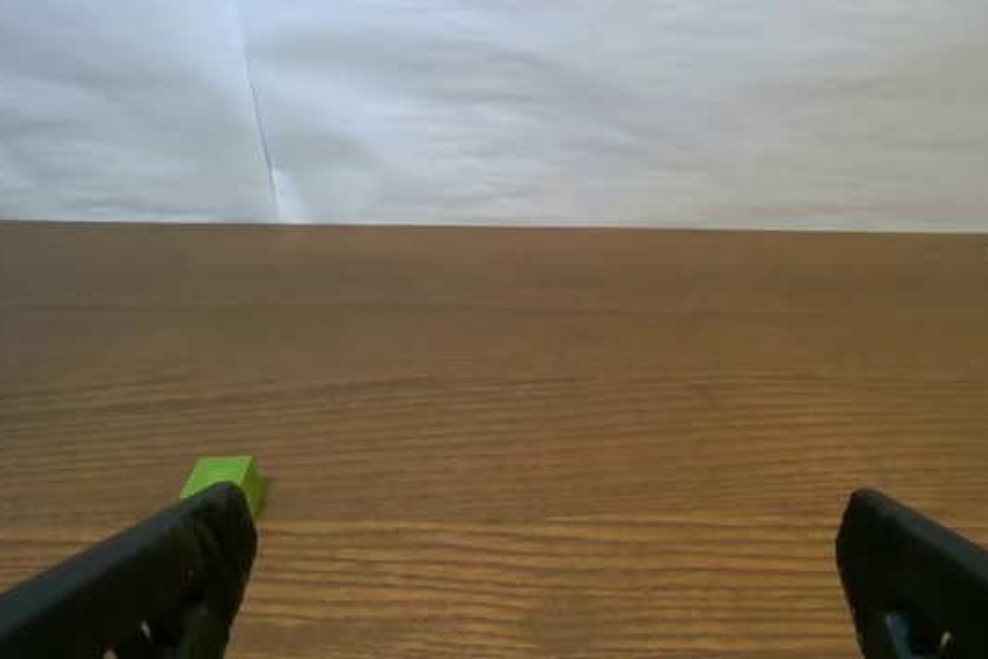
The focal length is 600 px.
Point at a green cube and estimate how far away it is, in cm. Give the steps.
Pixel: (218, 469)
Edge pixels: (193, 470), (262, 489)
Span in the image = sqrt((262 - 193)**2 + (489 - 470)**2) = 72 px
True span ~ 3.4 cm
Depth = focal length * true span / span in the image = 600 * 3.4 / 72 = 28.3 cm
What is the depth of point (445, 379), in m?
0.417
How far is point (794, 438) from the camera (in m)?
0.378
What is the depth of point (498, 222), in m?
0.645
